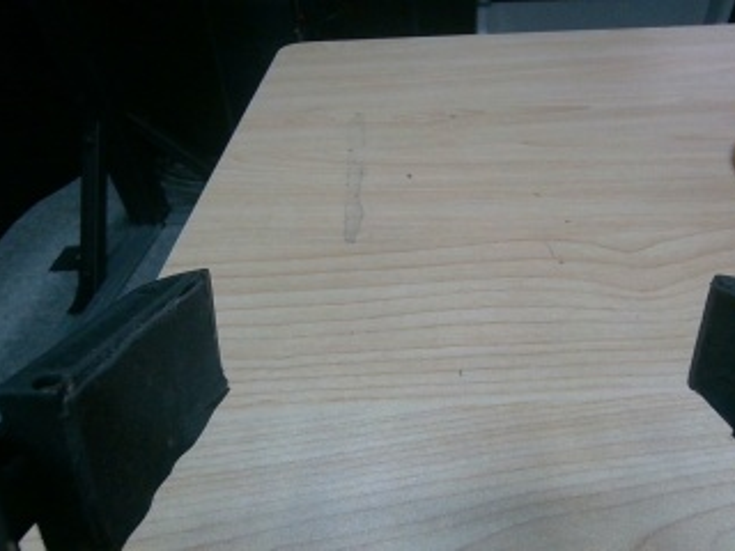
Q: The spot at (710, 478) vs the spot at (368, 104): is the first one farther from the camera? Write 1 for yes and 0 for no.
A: 0
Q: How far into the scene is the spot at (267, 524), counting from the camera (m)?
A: 0.130 metres.
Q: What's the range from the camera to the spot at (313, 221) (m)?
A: 0.240 metres.
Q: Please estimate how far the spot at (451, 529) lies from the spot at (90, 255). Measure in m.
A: 0.923 metres.
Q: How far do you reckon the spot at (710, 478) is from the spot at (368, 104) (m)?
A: 0.301 metres.
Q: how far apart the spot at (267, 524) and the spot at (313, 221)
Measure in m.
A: 0.142 metres.
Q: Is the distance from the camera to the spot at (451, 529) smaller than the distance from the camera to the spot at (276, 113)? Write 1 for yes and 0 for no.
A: 1
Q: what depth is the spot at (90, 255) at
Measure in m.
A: 0.897 metres.
